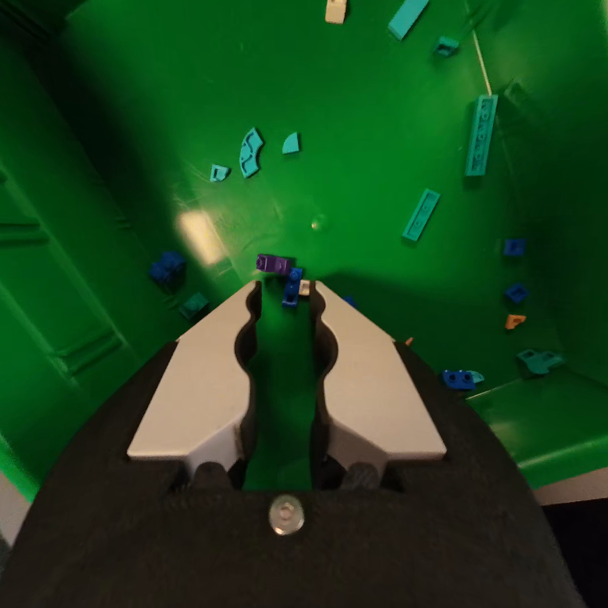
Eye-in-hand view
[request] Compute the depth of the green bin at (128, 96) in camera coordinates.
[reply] 0.138 m
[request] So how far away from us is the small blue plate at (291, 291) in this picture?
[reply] 0.161 m
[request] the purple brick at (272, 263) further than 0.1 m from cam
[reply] yes
